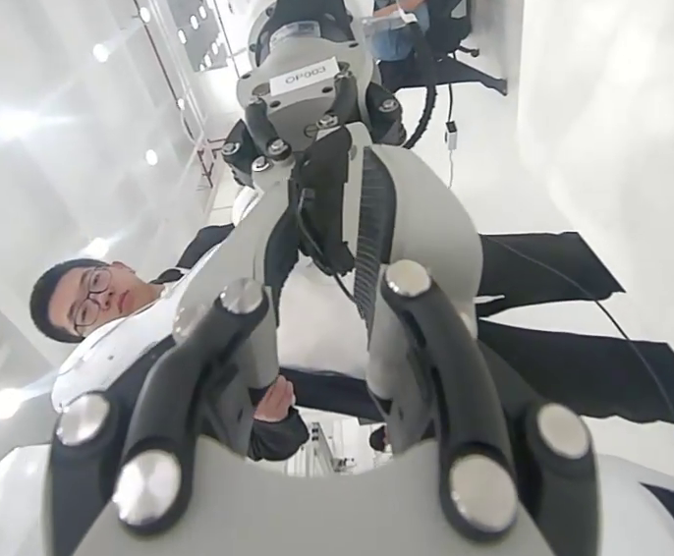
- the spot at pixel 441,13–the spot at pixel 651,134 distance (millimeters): 2383
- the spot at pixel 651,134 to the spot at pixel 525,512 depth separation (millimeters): 240
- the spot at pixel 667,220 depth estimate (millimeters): 318
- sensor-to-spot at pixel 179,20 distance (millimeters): 5924
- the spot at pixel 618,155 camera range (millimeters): 353
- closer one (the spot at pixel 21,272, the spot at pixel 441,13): spot at pixel 441,13
